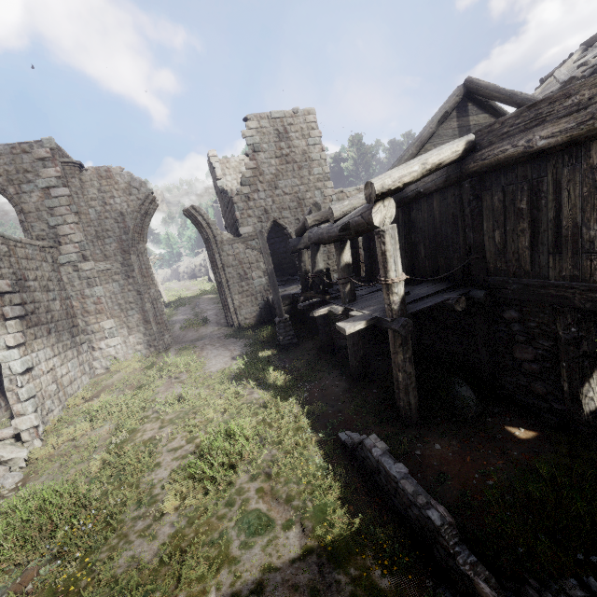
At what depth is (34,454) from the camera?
26.4 ft

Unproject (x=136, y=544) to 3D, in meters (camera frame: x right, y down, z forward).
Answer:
(-2.65, 4.03, 4.89)

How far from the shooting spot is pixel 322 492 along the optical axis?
16.6 ft

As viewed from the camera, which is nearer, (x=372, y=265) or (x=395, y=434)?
(x=395, y=434)

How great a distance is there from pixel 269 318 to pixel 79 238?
31.7ft

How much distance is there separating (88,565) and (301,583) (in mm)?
3540

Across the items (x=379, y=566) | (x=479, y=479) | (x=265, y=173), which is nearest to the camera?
(x=379, y=566)

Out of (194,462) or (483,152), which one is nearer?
(483,152)

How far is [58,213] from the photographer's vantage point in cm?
1334

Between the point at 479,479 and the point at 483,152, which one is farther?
the point at 483,152

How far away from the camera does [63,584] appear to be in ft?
15.0

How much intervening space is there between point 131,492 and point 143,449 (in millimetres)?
1521

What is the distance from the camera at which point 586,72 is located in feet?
44.7

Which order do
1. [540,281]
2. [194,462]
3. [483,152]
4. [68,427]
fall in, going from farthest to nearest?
1. [68,427]
2. [194,462]
3. [483,152]
4. [540,281]

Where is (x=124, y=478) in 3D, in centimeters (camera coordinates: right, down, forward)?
(-377, 391, 647)

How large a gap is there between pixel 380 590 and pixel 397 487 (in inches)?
45.1

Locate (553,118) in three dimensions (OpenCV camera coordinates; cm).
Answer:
(389, -274, 455)

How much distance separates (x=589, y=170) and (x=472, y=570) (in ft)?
17.7

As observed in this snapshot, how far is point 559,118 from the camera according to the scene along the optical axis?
4488 millimetres

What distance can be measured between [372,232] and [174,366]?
8.81 metres

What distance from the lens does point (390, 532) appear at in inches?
168

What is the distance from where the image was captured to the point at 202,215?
50.7ft

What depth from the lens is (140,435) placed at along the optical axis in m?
8.04
